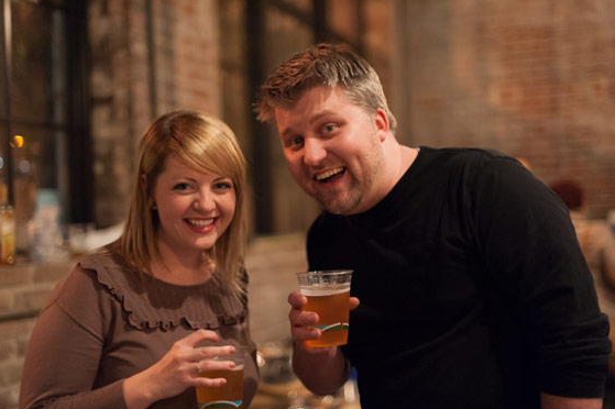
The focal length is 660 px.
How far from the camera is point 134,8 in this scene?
3.41m

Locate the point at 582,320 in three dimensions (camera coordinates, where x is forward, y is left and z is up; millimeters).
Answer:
(1446, -599, -253)

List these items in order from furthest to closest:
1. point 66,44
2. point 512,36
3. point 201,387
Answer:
point 512,36 → point 66,44 → point 201,387

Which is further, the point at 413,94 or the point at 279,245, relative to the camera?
the point at 413,94

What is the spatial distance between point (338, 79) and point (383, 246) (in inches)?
17.3

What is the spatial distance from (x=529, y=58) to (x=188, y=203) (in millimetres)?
6427

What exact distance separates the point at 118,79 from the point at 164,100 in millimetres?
260

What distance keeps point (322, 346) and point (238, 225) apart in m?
0.48

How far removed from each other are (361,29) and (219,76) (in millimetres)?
3443

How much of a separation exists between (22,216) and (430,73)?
5.80m

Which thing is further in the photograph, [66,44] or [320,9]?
[320,9]

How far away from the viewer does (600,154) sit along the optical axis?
7042 mm

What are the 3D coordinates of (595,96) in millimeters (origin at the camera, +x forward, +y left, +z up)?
(7068, -3078, 1157)

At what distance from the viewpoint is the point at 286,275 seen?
503 cm

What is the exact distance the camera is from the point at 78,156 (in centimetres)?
341

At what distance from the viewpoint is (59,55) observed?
131 inches

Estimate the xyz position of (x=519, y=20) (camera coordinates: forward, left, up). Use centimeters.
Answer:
(735, -236, 205)

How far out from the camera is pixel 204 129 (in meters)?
1.78

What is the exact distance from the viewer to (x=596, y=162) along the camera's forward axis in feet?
23.2

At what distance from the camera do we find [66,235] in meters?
3.17

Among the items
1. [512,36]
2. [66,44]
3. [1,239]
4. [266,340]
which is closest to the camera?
[1,239]

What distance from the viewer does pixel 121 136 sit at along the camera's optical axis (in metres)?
3.43

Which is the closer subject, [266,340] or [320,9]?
[266,340]
